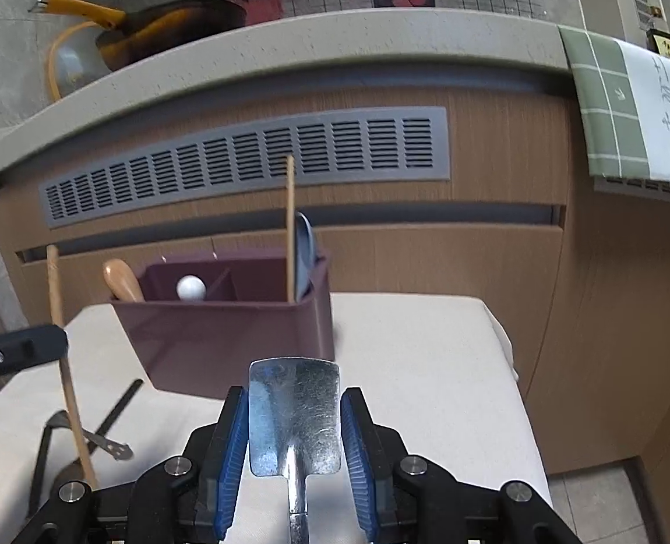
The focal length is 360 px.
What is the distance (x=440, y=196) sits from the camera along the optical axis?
38.1 cm

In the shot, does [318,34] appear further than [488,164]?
No

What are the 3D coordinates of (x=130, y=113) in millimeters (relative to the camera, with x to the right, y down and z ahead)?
(-251, -210, 370)

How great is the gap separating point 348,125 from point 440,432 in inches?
12.04

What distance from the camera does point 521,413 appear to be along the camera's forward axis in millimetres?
247

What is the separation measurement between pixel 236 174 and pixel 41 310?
50.9cm

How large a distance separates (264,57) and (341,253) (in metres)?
0.239

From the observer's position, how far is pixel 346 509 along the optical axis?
0.627 feet

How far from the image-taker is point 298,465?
4.21 inches

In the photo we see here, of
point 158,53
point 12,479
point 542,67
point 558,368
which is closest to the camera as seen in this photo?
point 12,479

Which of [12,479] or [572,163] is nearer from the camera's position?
[12,479]

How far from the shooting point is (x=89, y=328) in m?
0.423

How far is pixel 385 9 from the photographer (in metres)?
0.284

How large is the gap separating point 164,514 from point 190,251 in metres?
0.429

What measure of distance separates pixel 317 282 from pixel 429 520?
0.203 meters

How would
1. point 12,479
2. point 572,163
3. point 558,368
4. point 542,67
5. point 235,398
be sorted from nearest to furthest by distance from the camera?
1. point 235,398
2. point 12,479
3. point 542,67
4. point 572,163
5. point 558,368

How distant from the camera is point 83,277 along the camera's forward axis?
48.1 centimetres

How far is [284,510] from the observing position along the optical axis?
193 millimetres

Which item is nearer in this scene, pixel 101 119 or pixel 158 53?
pixel 101 119

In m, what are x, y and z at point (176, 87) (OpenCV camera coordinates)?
(-0.168, -0.211, 0.333)

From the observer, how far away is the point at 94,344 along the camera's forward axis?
15.24 inches

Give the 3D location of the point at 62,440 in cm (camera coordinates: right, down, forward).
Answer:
(-25.4, 15.4, 23.7)

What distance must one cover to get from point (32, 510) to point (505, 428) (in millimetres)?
389
